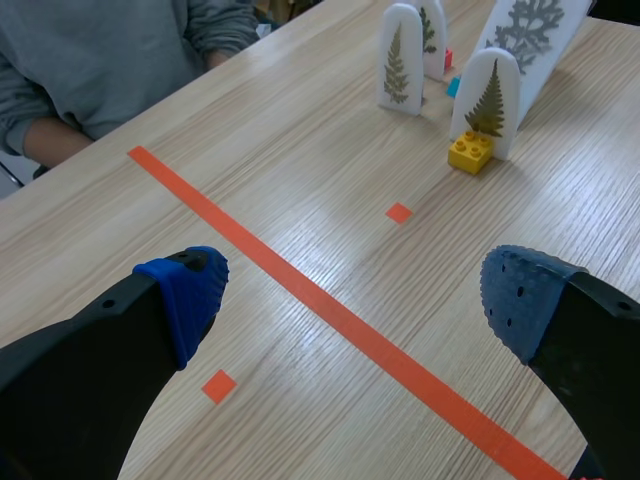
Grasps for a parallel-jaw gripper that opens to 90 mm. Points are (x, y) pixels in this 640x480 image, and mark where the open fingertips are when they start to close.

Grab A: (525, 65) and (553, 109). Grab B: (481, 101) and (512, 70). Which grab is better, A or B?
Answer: B

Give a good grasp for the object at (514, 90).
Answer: [[445, 77], [538, 90]]

